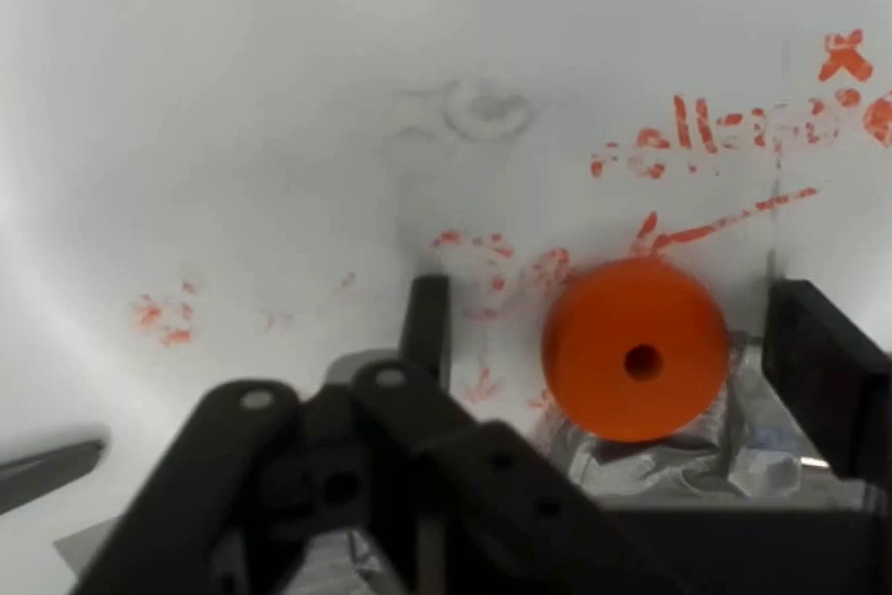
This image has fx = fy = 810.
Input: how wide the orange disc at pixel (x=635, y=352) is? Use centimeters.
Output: approx. 3.6 centimeters
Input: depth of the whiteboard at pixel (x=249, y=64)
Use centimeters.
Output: approx. 14.9 centimeters
